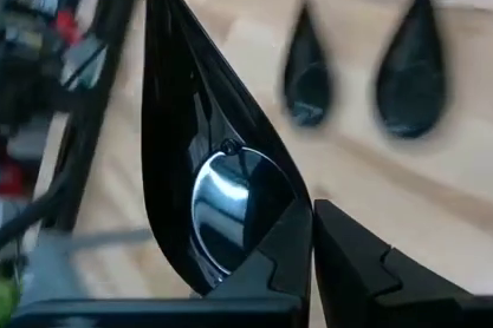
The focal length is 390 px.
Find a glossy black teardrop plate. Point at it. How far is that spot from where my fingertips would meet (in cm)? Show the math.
Where the fingertips would meet: pixel (320, 219), depth: about 10.9 cm
Glossy black teardrop plate: pixel (412, 85), depth: about 22.9 cm
Ahead = object depth - fingertip depth = 22.9 - 10.9 = 12.0 cm
Right of the fingertips: about 6.7 cm
Down from the fingertips: about -6.0 cm
Straight-line distance = sqrt(ahead^2 + right^2 + down^2) = sqrt(12.0^2 + 6.7^2 + (-6.0)^2) = 15.0 cm
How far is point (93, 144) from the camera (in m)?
0.54
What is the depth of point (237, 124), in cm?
12.8
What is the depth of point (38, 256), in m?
0.23
